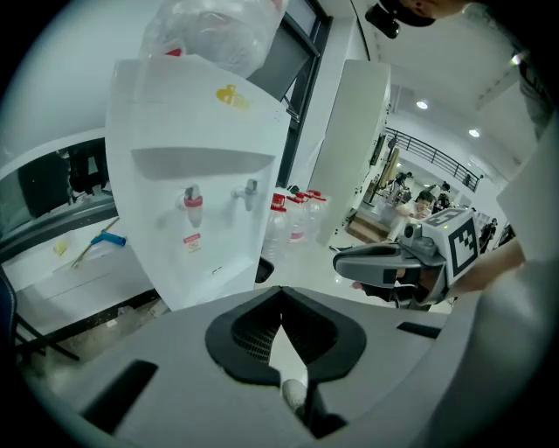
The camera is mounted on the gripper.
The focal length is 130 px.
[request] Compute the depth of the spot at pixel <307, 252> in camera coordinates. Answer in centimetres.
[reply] approximately 118.7 cm
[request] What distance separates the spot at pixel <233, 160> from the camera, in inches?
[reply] approximately 8.3 in
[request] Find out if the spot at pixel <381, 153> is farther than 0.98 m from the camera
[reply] yes
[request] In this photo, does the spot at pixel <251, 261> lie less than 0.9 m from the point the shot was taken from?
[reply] yes
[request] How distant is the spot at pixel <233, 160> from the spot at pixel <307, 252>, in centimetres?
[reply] approximately 110.9 cm
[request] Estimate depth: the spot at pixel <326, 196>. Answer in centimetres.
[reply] approximately 117.6 cm
